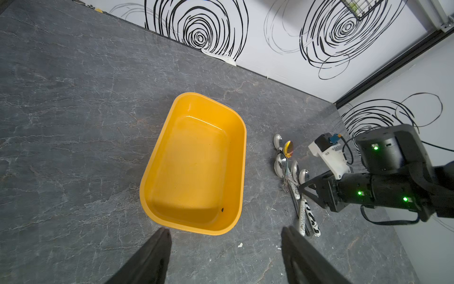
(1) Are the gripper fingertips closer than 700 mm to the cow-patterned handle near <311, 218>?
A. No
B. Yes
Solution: B.
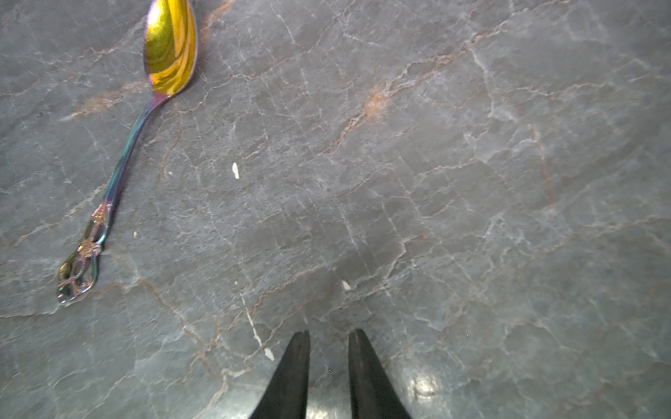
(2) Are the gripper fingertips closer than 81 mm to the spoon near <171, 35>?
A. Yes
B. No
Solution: B.
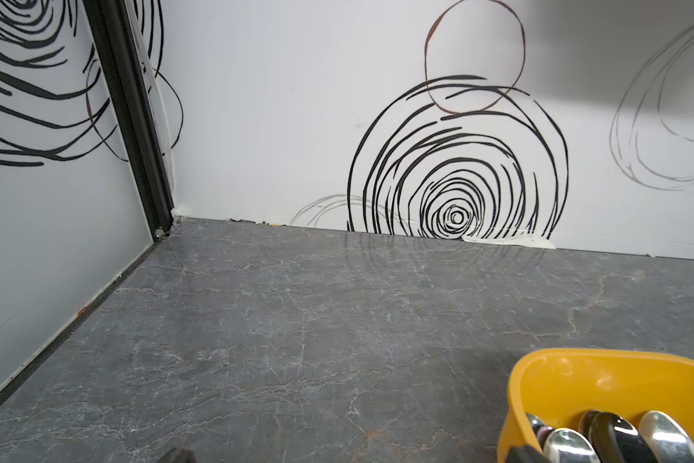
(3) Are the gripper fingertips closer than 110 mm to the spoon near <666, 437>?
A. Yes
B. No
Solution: B.
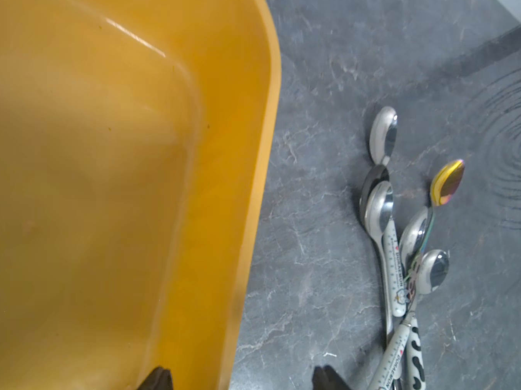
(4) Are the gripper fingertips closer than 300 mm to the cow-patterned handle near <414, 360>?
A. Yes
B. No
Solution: A.
